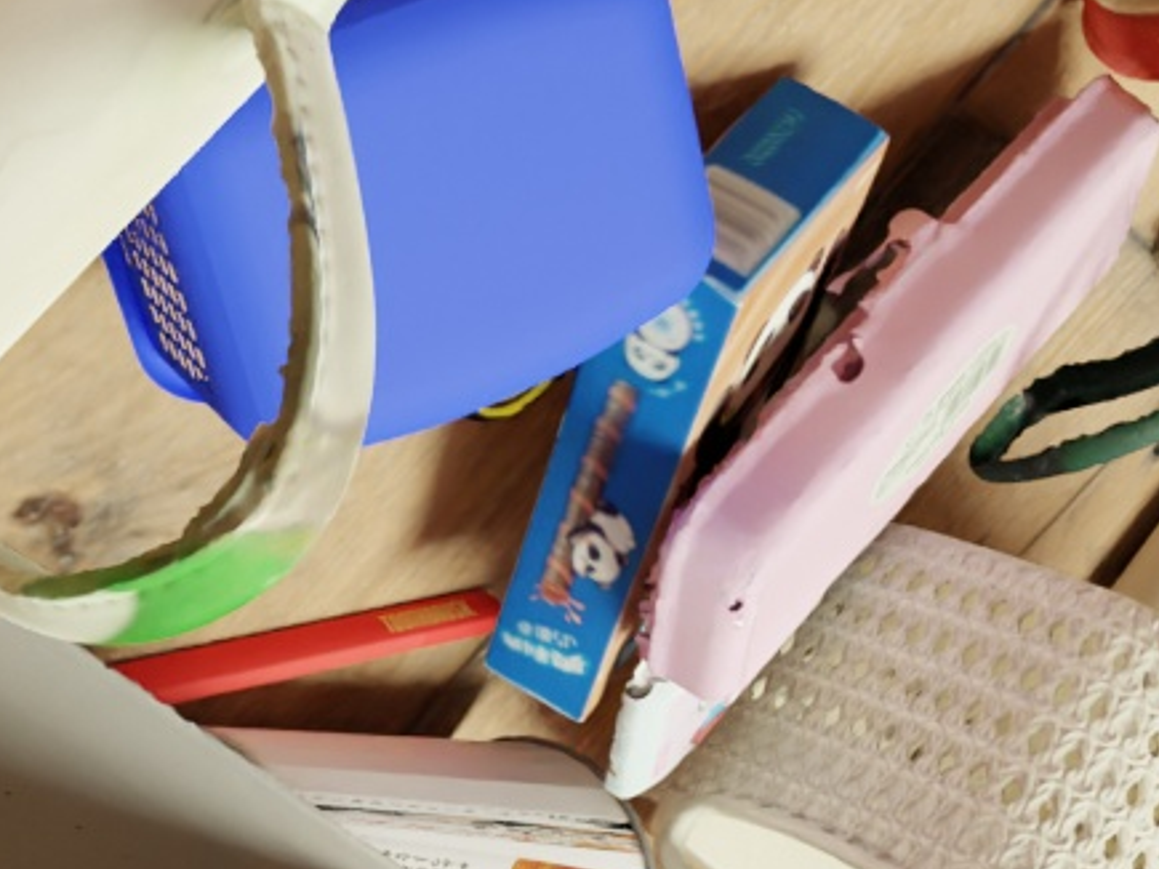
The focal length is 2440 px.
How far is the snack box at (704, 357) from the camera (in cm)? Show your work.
Endpoints: (823, 94), (510, 682)
Real size: about 16.8 cm
Size in the image = sqrt((823 - 510)^2 + (682 - 94)^2) = 666 px
Distance from the camera = focal length * real size / size in the image = 2440 * 16.8 / 666 = 61.5 cm
